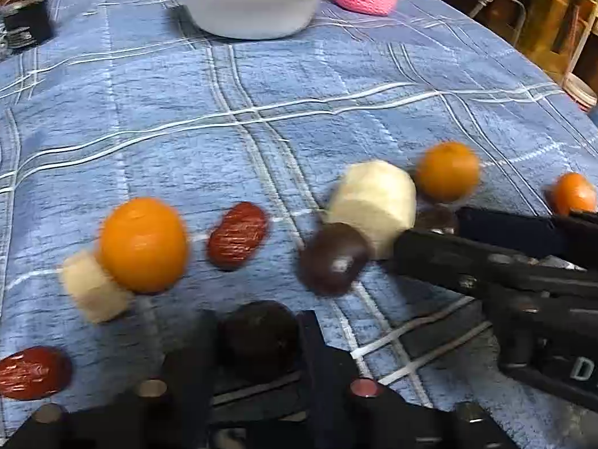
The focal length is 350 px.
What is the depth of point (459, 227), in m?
0.14
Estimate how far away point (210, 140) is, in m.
0.18
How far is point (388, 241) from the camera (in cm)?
13.3
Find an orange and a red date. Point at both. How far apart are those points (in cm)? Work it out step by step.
Orange: pixel (144, 235), depth ≈ 11.8 cm
Red date: pixel (239, 235), depth ≈ 13.6 cm
Gap across the image ≈ 3.2 cm
Depth gap = 13.6 − 11.8 = 1.8 cm
Total distance = √(gap across the image² + depth gap²) = √(3.2² + 1.8²) = 3.7 cm
